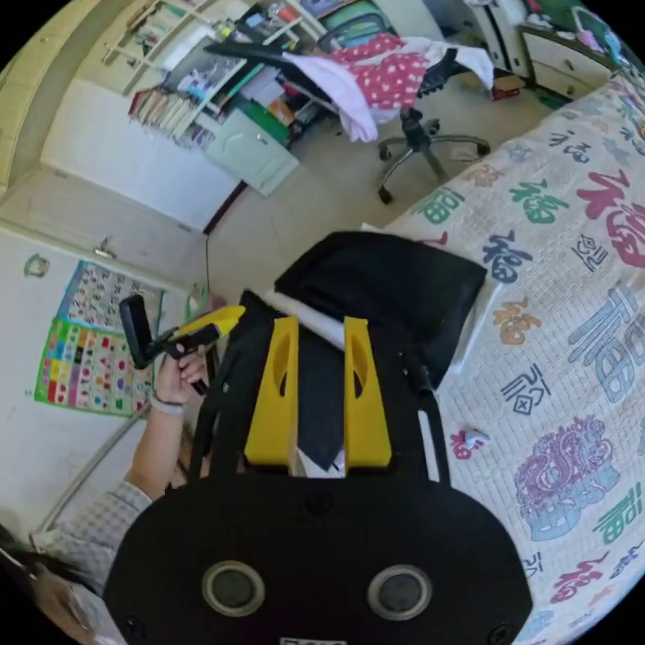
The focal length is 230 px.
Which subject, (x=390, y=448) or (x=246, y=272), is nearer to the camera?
(x=390, y=448)

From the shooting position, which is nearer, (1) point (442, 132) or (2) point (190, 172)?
(1) point (442, 132)

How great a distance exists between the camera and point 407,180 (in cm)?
88.9

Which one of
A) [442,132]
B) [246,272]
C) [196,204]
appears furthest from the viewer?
[196,204]

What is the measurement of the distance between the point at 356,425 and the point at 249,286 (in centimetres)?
147.9

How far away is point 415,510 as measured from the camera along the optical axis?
0.040 metres

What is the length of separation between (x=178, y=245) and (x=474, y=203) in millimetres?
2308

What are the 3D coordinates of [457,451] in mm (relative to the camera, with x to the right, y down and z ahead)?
(177, 169, 241)

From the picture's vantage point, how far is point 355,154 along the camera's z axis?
3.764 feet

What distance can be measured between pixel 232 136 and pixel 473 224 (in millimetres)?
1591

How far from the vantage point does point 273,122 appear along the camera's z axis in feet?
4.147

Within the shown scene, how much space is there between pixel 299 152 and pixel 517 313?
77.33 inches

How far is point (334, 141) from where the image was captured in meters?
1.320

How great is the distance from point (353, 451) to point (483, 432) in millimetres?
279

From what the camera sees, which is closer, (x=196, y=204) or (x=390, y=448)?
(x=390, y=448)

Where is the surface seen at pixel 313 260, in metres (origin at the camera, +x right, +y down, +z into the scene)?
(-0.014, -0.090, 0.325)

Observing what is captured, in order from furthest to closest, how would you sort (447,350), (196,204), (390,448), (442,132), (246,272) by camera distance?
(196,204)
(246,272)
(442,132)
(447,350)
(390,448)

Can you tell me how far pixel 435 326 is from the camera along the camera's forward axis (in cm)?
24.6

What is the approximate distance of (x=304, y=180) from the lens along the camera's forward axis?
4.513 feet

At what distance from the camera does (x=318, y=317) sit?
286 mm

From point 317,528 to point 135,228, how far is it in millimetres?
2361

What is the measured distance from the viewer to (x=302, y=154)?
59.75 inches

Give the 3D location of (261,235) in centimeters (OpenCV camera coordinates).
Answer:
(-42.5, -60.8, 151.1)
